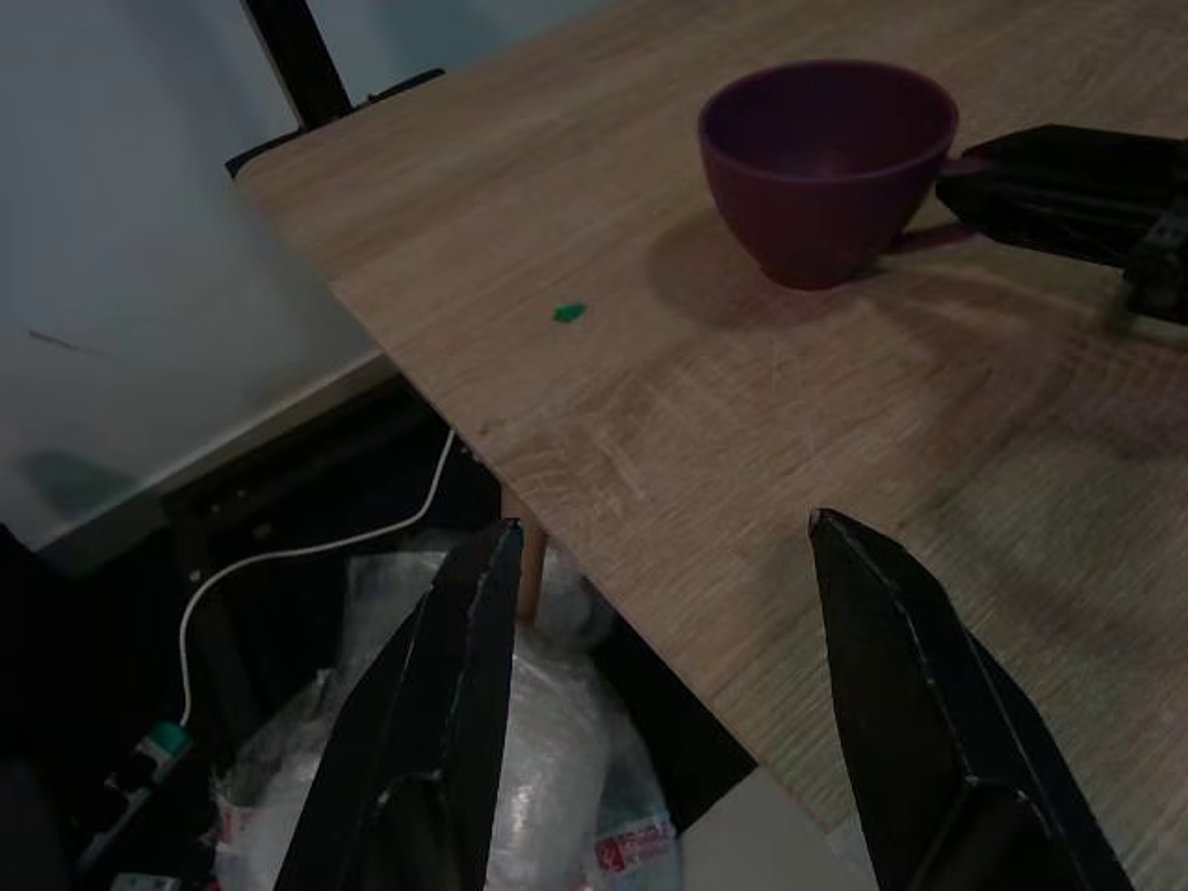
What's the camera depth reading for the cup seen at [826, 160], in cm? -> Roughly 34.2 centimeters.
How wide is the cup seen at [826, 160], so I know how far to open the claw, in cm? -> Roughly 9.8 centimeters.
